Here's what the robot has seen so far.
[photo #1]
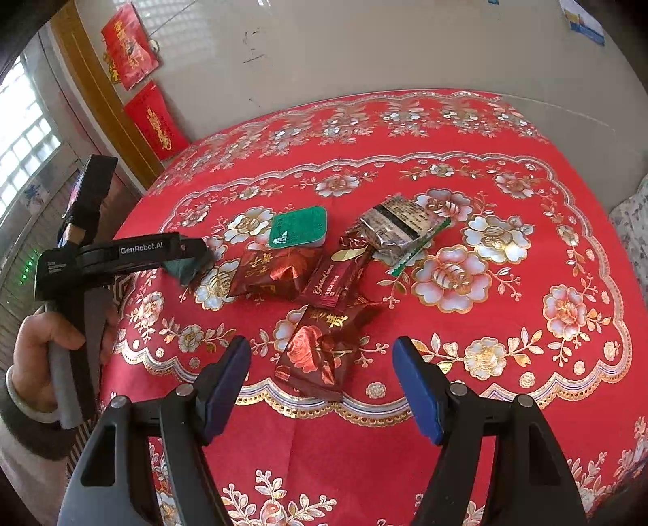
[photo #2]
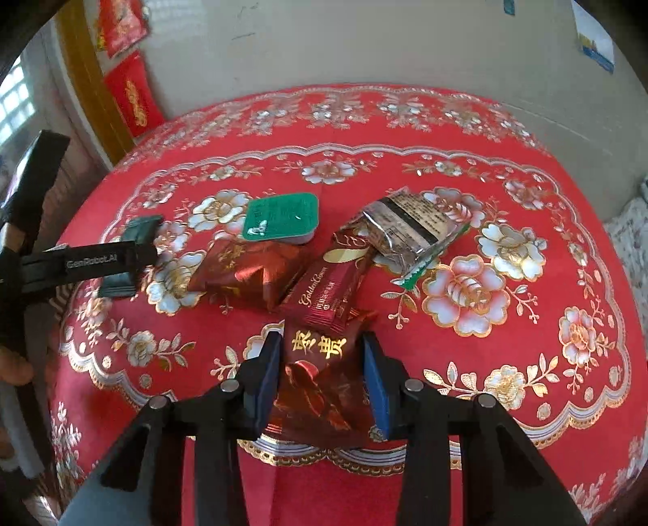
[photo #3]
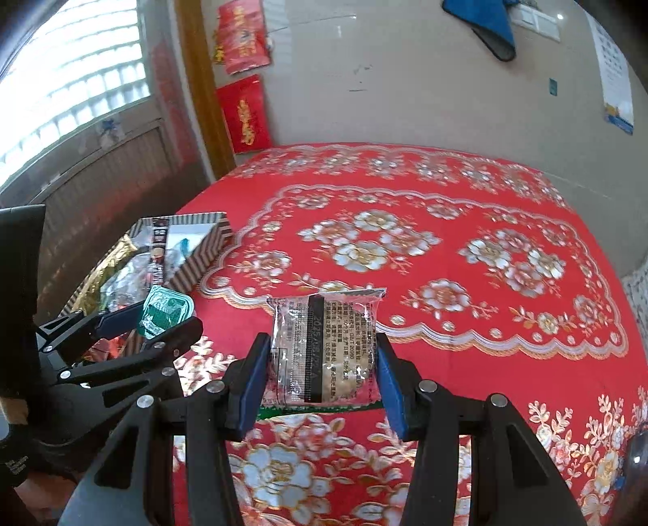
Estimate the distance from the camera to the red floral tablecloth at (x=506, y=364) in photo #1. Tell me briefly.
Maybe 12.0 cm.

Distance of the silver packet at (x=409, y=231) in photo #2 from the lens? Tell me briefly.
Depth: 13.9 cm.

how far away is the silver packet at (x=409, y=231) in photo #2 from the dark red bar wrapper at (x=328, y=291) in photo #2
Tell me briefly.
6.0 cm

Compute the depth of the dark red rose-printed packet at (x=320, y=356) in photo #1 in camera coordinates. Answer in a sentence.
The dark red rose-printed packet at (x=320, y=356) in photo #1 sits about 14.1 cm away.

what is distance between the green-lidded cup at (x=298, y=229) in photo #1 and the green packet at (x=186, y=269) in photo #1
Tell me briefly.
Roughly 12.9 cm.

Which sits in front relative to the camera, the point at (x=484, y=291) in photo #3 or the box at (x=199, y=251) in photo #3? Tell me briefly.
The point at (x=484, y=291) in photo #3 is closest.

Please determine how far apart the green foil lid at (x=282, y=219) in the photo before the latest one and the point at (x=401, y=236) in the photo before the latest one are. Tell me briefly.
Close to 7.9 cm.

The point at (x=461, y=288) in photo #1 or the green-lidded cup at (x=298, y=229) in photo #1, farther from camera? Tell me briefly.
Farther: the green-lidded cup at (x=298, y=229) in photo #1

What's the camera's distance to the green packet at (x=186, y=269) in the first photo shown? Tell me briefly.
The depth is 23.7 cm.

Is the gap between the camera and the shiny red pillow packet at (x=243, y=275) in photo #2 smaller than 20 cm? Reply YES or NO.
YES

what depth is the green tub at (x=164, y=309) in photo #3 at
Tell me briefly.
Its depth is about 16.1 cm.

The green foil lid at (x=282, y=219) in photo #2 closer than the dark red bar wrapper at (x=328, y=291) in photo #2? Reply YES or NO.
NO

